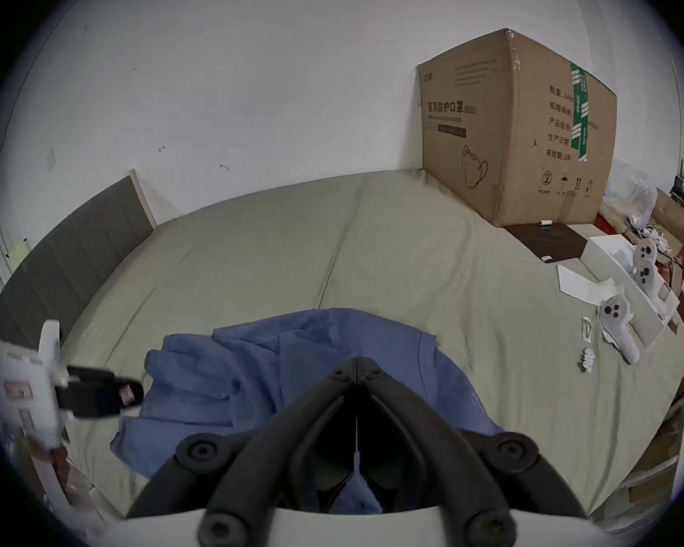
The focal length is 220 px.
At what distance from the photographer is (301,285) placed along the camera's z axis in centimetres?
39.6

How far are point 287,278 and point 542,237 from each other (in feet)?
2.01

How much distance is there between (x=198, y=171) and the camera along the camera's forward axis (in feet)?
2.90

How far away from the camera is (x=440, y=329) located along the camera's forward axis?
0.28m

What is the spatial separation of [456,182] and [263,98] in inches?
33.38

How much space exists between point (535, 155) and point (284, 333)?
64.3 cm

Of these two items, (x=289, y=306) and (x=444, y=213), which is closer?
(x=289, y=306)

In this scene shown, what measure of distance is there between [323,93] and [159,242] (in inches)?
36.80

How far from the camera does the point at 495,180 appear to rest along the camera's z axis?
1.403 ft

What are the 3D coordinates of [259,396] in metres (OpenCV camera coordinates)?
(-0.100, 0.146, 0.230)

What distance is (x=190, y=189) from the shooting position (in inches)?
36.76

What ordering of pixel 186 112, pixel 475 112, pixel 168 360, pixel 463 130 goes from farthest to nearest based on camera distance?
pixel 186 112 > pixel 463 130 > pixel 475 112 > pixel 168 360

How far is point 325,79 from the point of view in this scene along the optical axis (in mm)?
683

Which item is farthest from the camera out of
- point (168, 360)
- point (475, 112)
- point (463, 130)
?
point (463, 130)

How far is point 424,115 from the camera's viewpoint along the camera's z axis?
29.22 inches

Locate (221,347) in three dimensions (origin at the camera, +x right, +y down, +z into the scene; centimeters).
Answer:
(-17.2, 10.5, 27.6)

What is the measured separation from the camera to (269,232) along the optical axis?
1.929ft

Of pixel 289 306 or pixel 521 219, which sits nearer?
pixel 289 306

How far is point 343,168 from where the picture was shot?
936 millimetres

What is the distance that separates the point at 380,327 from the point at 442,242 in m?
0.26

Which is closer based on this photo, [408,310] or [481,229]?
[408,310]

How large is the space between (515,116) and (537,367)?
18.97 inches

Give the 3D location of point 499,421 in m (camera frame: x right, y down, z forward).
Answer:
(0.169, 0.164, 0.166)
